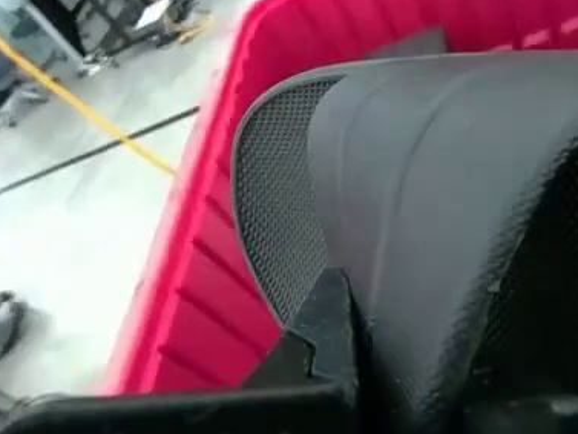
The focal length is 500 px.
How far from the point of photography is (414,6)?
0.420 meters

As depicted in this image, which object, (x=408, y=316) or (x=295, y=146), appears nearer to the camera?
(x=408, y=316)

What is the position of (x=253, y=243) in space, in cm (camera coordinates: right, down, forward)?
(-1.1, 0.8, 16.5)

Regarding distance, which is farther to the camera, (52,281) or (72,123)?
(72,123)

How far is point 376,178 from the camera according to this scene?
3.62 inches

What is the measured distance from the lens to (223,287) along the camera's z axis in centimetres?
28.4

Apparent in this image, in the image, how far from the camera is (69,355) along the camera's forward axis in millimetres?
2118

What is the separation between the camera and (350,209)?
0.103 meters

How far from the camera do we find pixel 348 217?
104mm

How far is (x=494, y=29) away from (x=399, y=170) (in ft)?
1.335

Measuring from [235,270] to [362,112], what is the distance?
0.676 feet

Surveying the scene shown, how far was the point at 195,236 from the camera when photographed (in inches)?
10.88

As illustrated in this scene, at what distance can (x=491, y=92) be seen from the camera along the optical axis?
0.076 meters

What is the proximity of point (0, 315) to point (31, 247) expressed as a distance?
596mm

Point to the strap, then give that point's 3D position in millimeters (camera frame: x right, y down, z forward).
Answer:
(440, 152), at (24, -10, 77)

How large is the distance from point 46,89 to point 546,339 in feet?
17.130

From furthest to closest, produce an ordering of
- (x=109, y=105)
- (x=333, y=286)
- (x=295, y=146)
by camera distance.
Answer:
1. (x=109, y=105)
2. (x=295, y=146)
3. (x=333, y=286)

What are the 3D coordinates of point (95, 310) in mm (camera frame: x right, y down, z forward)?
(-835, 405, 2217)
